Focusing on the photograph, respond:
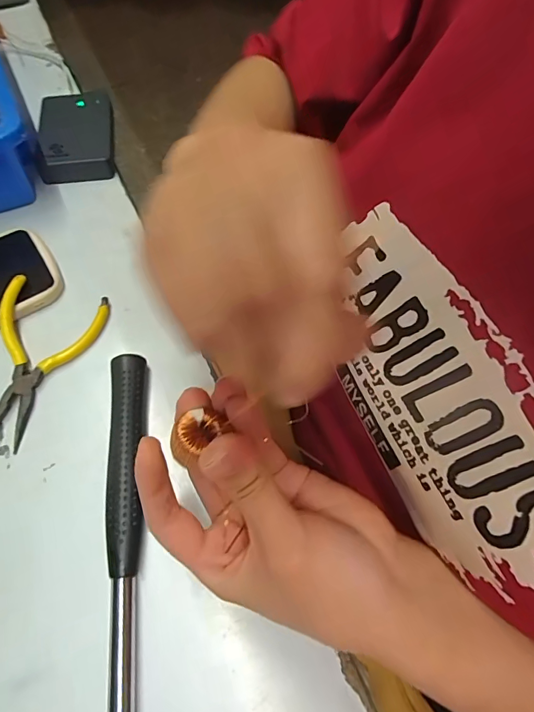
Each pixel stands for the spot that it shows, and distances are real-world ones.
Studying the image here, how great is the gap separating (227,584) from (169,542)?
0.101 ft

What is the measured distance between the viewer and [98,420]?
0.262 meters

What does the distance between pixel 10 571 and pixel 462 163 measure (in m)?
0.310

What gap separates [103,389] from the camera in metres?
0.271

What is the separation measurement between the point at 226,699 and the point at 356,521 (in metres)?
0.126

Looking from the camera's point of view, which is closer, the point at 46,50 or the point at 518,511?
the point at 518,511

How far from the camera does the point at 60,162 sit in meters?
0.330

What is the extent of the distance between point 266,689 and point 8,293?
295 mm

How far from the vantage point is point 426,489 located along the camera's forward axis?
184mm

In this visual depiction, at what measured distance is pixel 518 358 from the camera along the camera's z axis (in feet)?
0.543

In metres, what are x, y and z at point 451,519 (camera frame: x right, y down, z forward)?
(0.074, 0.066, 0.177)

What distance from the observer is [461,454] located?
174 mm

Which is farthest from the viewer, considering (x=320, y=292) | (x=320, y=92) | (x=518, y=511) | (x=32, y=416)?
(x=32, y=416)

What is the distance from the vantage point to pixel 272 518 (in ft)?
0.510

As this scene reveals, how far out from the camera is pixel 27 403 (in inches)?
10.08

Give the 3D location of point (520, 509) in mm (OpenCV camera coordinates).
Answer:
(90, 55, 159)

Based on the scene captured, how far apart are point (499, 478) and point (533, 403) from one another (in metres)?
0.031

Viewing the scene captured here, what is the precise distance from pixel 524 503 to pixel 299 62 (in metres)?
0.252

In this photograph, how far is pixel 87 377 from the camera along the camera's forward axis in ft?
0.895

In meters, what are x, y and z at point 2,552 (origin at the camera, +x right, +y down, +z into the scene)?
(-0.157, 0.115, 0.226)

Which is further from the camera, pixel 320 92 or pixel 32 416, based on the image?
pixel 32 416

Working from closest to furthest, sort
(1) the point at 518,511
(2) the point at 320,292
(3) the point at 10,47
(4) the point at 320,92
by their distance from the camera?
1. (2) the point at 320,292
2. (1) the point at 518,511
3. (4) the point at 320,92
4. (3) the point at 10,47

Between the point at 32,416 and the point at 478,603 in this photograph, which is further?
the point at 32,416
